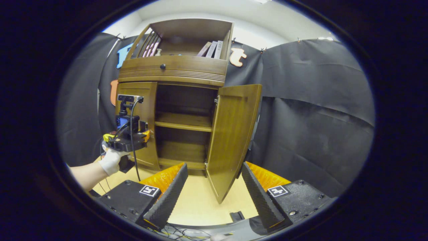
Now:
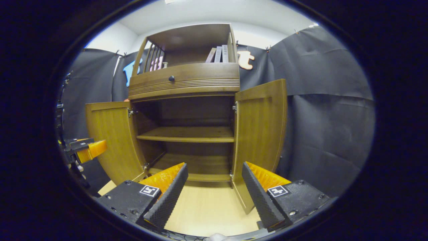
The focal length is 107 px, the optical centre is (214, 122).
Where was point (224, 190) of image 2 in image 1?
[198, 178]
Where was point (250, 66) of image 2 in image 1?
[240, 63]
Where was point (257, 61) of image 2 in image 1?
[248, 60]
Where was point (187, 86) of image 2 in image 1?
[175, 75]
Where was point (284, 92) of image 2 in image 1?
[258, 96]
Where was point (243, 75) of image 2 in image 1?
[231, 72]
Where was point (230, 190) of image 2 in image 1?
[204, 179]
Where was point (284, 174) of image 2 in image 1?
hidden
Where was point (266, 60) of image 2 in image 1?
[257, 61]
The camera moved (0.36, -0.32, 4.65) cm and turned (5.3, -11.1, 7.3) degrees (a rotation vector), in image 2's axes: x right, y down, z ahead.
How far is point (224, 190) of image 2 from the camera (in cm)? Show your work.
Same point in image 1: (198, 178)
Lens distortion: too large to triangulate
Estimated depth: about 63.7 cm
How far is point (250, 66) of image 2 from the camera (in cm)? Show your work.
Same point in image 1: (240, 63)
Lens distortion: too large to triangulate
Estimated depth: about 106.8 cm
